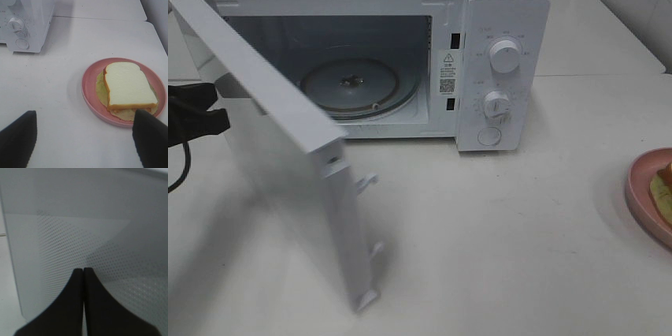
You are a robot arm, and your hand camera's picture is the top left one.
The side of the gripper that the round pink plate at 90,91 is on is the right.
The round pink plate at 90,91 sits 44.3 cm from the camera.
